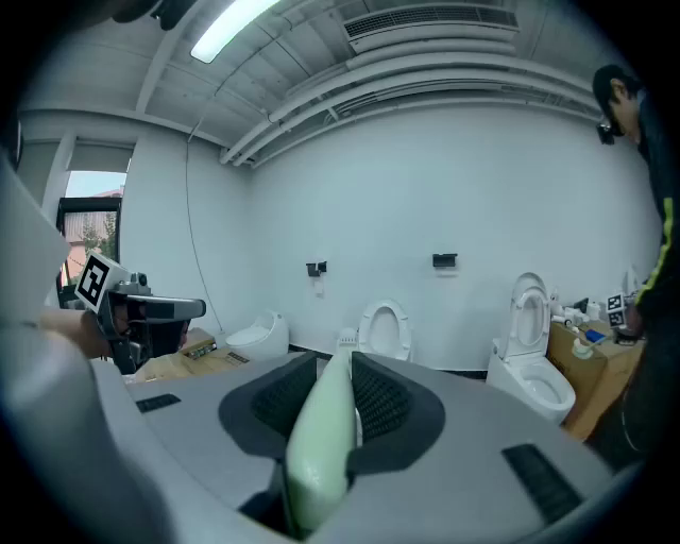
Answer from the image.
### From this vantage point, how far off is the surface at (x=332, y=134)? Answer in a sentence.
From the lens, the surface at (x=332, y=134) is about 1415 mm away.

### In this picture, how far from the camera is the surface at (x=478, y=236)? Answer in a sentence.
From where the picture was taken, the surface at (x=478, y=236) is about 985 mm away.

### In this image, is the surface at (x=285, y=252) over 4000 mm away from the camera?
no

### Measure the surface at (x=449, y=248) to the surface at (x=354, y=265), straight line. Answer in a sentence.
The 3D distance between the surface at (x=449, y=248) and the surface at (x=354, y=265) comes to 824 mm.

### Need the closer of the surface at (x=400, y=354) and the surface at (x=354, y=265) to the camera. Answer in a sentence.
For the surface at (x=400, y=354) versus the surface at (x=354, y=265), closer to the camera is the surface at (x=400, y=354).

### Range to the surface at (x=449, y=248)? Answer in a sentence.
The distance between the lens and the surface at (x=449, y=248) is 1100 mm.

### depth from camera for the surface at (x=470, y=321)
Answer in a sentence.
The image puts the surface at (x=470, y=321) at a depth of 1060 mm.

